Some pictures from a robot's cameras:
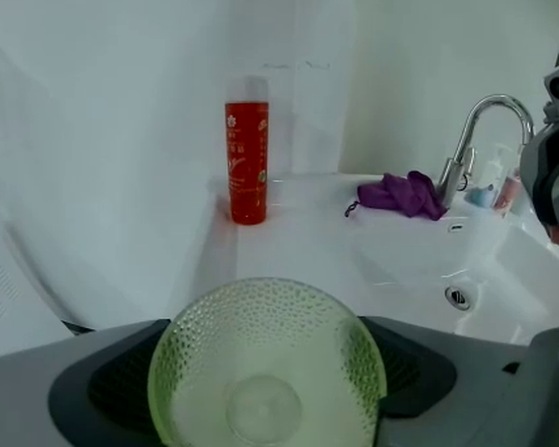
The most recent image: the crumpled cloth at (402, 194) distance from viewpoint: 34 centimeters
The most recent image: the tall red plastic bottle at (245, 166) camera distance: 26 centimeters
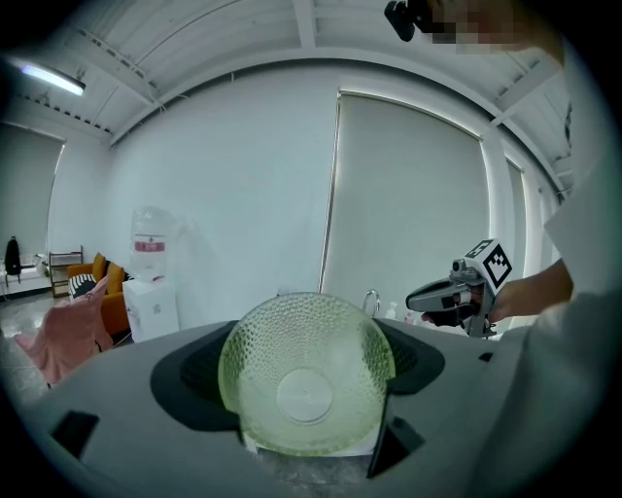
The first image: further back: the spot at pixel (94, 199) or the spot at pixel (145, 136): The spot at pixel (94, 199)
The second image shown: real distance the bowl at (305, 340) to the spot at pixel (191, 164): 143 centimeters
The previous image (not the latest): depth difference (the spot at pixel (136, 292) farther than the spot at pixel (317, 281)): 29 centimeters
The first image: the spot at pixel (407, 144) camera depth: 49 centimeters
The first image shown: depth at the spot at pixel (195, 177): 37 centimeters
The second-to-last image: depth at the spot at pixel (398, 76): 40 centimeters
